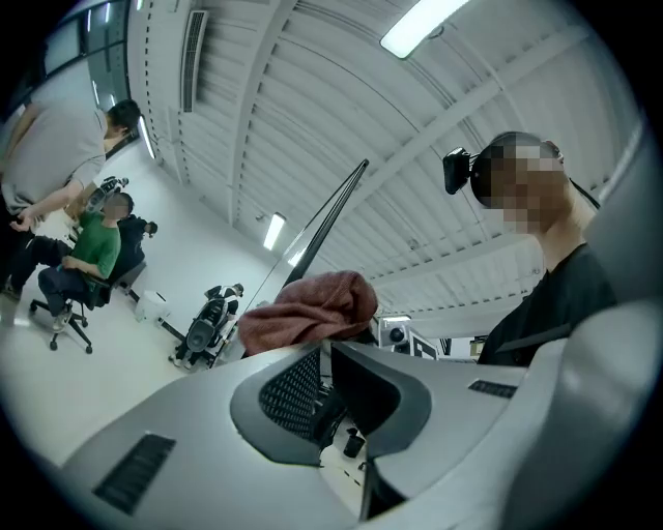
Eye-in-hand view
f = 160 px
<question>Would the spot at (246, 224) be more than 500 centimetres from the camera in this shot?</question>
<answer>No</answer>
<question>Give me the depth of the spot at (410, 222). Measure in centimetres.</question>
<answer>171.3 centimetres or so.</answer>
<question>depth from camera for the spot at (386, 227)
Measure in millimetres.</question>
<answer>The depth is 1930 millimetres.</answer>
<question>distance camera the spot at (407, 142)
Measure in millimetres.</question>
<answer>1073 millimetres.</answer>
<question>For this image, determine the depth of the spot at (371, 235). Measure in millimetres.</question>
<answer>The camera is 2160 millimetres from the spot at (371, 235).</answer>
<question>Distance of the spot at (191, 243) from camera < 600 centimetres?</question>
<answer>Yes</answer>
